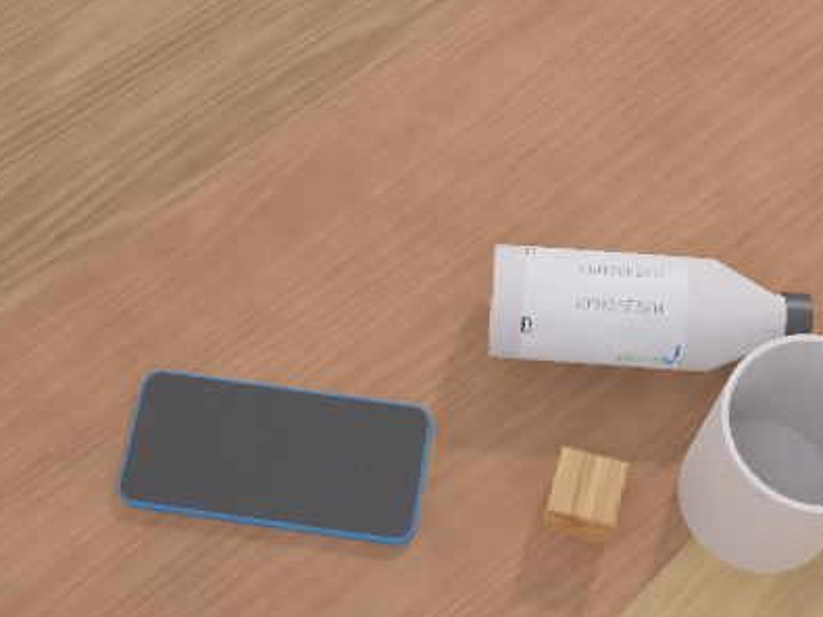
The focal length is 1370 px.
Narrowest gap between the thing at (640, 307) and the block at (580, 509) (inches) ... 1.9
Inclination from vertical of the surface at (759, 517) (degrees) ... 0
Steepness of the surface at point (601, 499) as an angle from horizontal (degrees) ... 0
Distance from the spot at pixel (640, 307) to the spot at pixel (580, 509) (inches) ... 4.1
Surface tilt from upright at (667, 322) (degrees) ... 56
